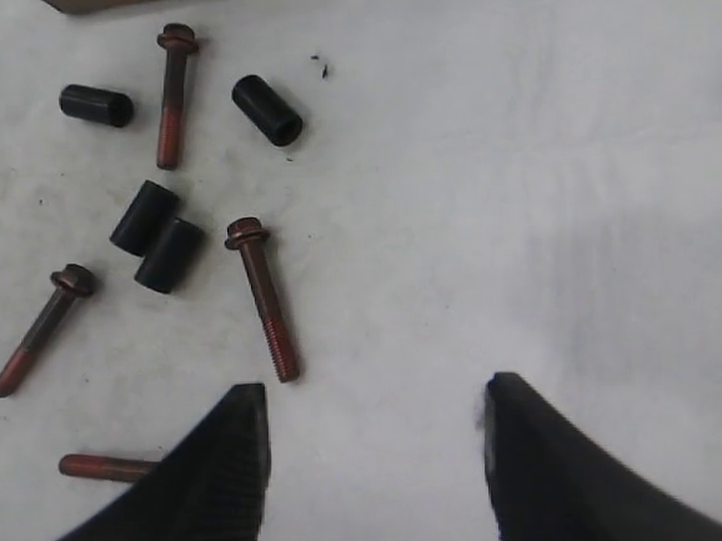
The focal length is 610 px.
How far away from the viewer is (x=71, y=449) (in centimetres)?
30.5

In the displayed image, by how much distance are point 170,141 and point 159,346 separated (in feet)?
0.33

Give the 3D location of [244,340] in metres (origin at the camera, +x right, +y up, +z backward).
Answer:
(-0.054, -0.032, -0.285)

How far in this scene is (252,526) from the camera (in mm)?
114

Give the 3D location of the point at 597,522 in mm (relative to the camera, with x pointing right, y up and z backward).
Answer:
(28, -29, -73)

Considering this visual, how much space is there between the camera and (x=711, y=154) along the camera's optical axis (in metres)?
0.23

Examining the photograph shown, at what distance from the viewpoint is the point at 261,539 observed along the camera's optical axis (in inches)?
10.47

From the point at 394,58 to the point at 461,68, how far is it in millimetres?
33

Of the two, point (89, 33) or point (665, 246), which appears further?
point (89, 33)

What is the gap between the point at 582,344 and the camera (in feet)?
0.77

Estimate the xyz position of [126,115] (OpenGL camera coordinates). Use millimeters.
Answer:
(-124, 82, -325)

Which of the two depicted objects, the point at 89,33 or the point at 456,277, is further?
the point at 89,33

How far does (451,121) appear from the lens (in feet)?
0.88

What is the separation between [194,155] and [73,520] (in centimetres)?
18.3

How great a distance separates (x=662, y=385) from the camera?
225 mm

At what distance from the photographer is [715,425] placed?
0.711 feet

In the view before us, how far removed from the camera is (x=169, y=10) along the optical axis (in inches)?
13.21

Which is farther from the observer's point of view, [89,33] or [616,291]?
[89,33]

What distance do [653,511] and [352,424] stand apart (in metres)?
0.19

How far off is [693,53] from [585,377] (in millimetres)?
134

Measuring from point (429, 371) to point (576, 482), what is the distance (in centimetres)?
17.3
